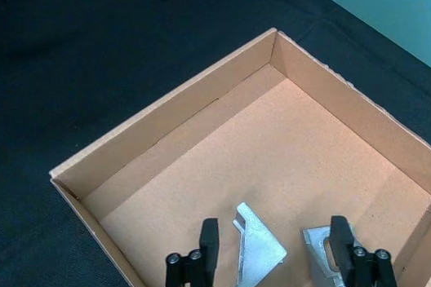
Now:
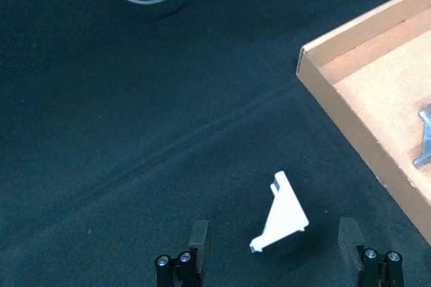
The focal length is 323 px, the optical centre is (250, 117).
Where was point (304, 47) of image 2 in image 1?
[51, 173]
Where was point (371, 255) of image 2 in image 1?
on the gripper
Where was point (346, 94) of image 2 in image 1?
[140, 212]
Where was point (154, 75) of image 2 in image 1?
out of view
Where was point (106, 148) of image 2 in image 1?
out of view
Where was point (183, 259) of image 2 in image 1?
on the gripper
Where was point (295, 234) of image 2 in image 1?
out of view
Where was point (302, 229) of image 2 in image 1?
out of view
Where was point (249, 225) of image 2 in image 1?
out of view
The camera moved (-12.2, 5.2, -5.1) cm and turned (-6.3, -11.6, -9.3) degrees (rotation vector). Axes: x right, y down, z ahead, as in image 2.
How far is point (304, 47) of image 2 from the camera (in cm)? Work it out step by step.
Same point in image 1: (51, 173)
Lens distortion: small
Corrected for the turn = (51, 173) rotated by (6.3, 11.6, 9.3) degrees = (130, 109)
Shift in x = 130 - 304 = -174 px
Pixels from centre = 130 - 250 = -120 px
Depth = (focal length * move right - pixels from centre * move ahead) / shift = (323 * (-12.2) - (-120) * (-5.1)) / (-174) = (-3940.6 - 612) / (-174) = -4552.6 / (-174) = 26.2 cm
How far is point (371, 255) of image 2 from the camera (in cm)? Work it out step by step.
Same point in image 1: it moves with the camera, so can't triangulate
Depth by eye ≈ 13.5 cm
